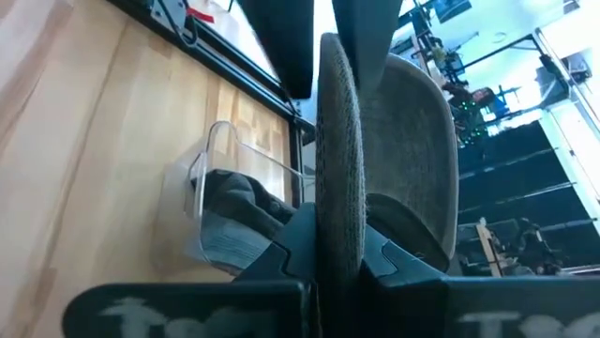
viewer distance to pixel (524, 170) (centimeters): 348.8
range to pixel (229, 221) (centimeters): 34.9
pixel (595, 137) rearward offset from pixel (227, 23) (centimeters): 262.9
